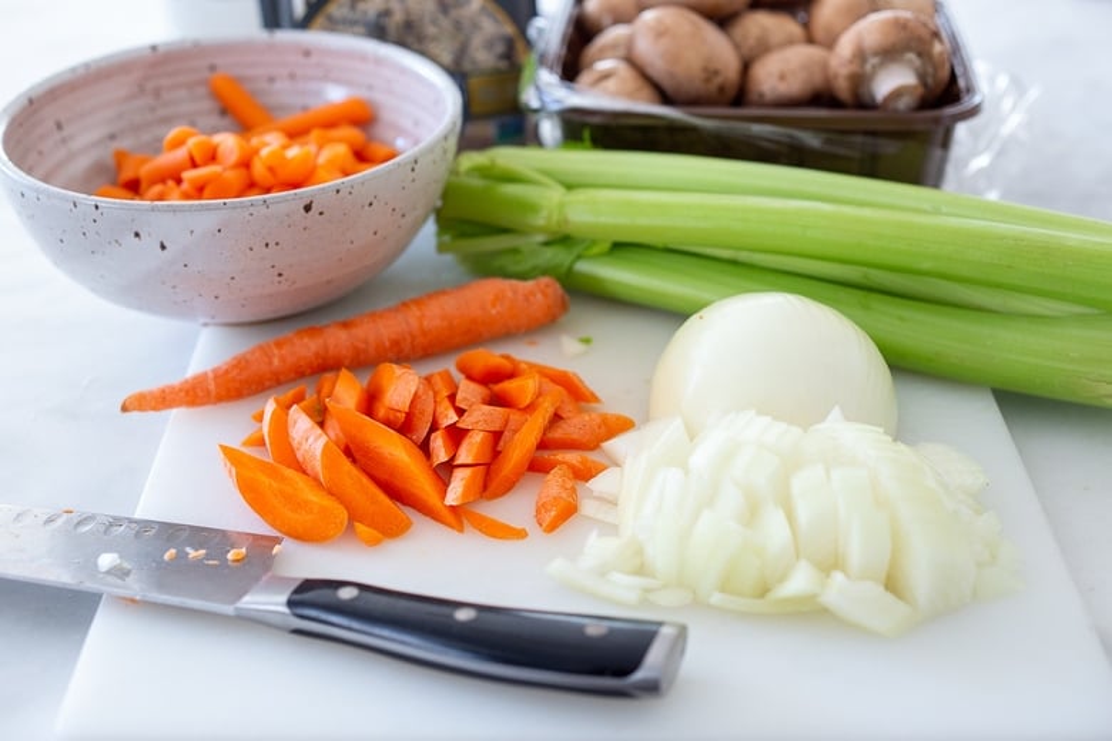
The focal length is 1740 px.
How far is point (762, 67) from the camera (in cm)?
75.0
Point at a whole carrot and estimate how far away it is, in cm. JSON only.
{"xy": [368, 341], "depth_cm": 65.7}
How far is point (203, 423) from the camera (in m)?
0.626
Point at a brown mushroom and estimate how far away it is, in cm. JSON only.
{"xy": [890, 61], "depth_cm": 72.3}
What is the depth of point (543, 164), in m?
0.726
